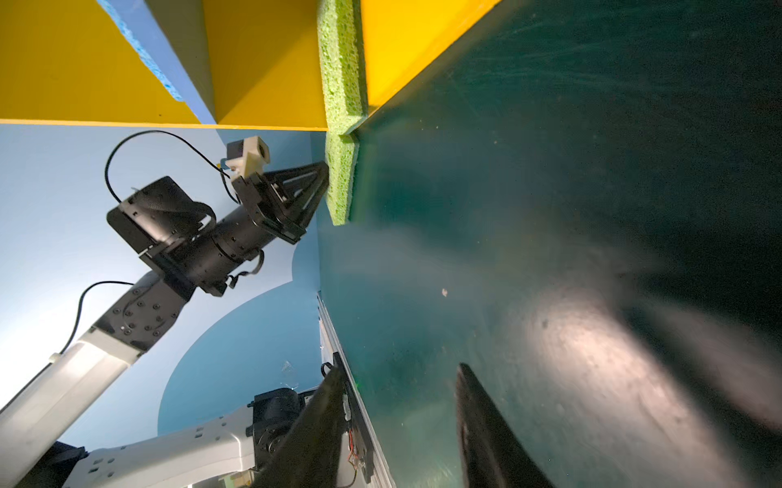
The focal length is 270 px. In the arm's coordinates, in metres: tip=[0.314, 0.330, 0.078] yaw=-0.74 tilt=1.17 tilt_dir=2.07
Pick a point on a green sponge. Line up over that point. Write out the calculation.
Green sponge: pixel (340, 58)
Spot straight below the gripper: (528, 334)
Error right in the picture ≈ -0.157 m
Error up in the picture ≈ 0.153 m
Picture right, in the arm's axes = (cos(yaw), sin(yaw)) = (cos(-0.74), sin(-0.74)) = (0.738, -0.674)
Picture up, in the arm's axes = (-sin(yaw), cos(yaw)) = (0.674, 0.738)
Move = error right × picture right + error up × picture up = -0.157 × (0.738, -0.674) + 0.153 × (0.674, 0.738) = (-0.013, 0.219) m
New position = tip + move = (0.314, 0.330) + (-0.013, 0.219) = (0.301, 0.549) m
Distance to move = √((-0.013)² + 0.219²) = 0.219 m
Lined up before moving (within 0.02 m)? 0.219 ≥ 0.02, so no
